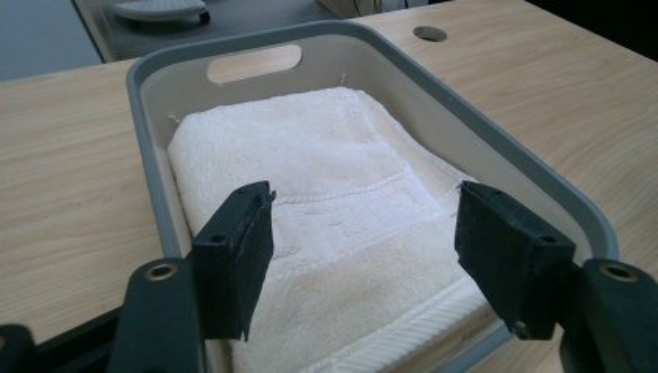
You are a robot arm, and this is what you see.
farther target (the grey plastic basket at column 148, row 154, the point at column 103, row 344) = grey plastic basket at column 148, row 154
farther target (the folded white towel at column 334, row 210, the point at column 204, row 247) = folded white towel at column 334, row 210
farther target (the point at column 19, row 254, the point at column 51, row 120) = point at column 51, row 120
farther target (the point at column 106, row 75, the point at column 357, row 260) = point at column 106, row 75
the point at column 561, row 316 depth (from camera) (millimeters) = 70
measured distance the folded white towel at column 334, row 210 to the grey plastic basket at column 148, row 154 (millimeters) = 105
est. distance the point at column 51, row 120 to the point at column 204, row 247 (millimeters) = 360
